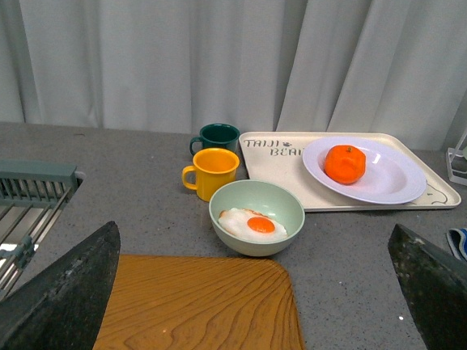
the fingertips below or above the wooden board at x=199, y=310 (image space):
above
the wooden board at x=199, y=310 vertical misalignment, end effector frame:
down: 25.0 centimetres
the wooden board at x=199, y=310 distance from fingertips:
30.1 centimetres
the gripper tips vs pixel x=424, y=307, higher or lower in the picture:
higher
